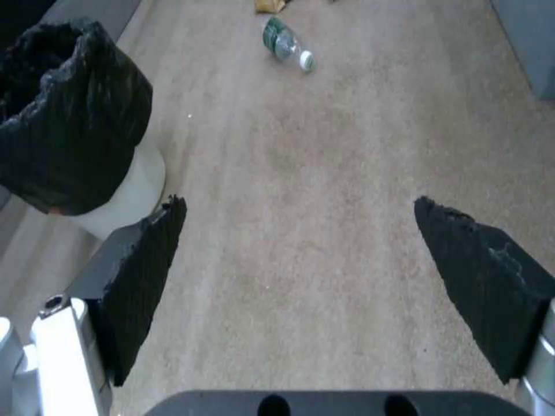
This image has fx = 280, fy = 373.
How distant is the bottle at (285, 44) from the point at (413, 28) in metres? About 0.296 meters
Judge whether the bottle at (285, 44) lies more than 0.9 meters away from the camera. Yes or no? No
Which is farther from the spot the photo was taken from, the point at (19, 217) or the point at (79, 33)? The point at (19, 217)
I want the one farther from the camera, the point at (413, 28) or the point at (513, 66). The point at (413, 28)
What depth would a depth sensor at the camera report for the point at (63, 282) in metres? About 0.625 meters
Distance of the point at (363, 251) from the lens in metres? About 0.450 meters
Quick one: depth of the point at (74, 389) in metres? About 0.059 meters
how far is it the point at (79, 33) to the point at (74, 389)
Give it in metres. About 0.614 meters
